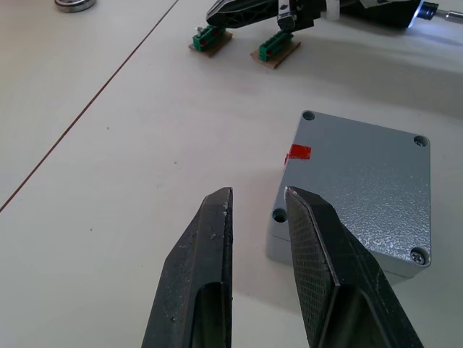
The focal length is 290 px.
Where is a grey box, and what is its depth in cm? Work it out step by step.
Position in the image: (370, 170)
Edges: (280, 184), (429, 210)
Size in the image = sqrt((429 - 280)^2 + (210 - 184)^2) = 151 px
Actual size: about 7.3 cm
Depth = focal length * actual size / size in the image = 290 * 7.3 / 151 = 14.0 cm
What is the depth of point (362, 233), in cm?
13.3
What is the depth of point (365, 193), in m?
0.146
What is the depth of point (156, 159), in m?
0.230
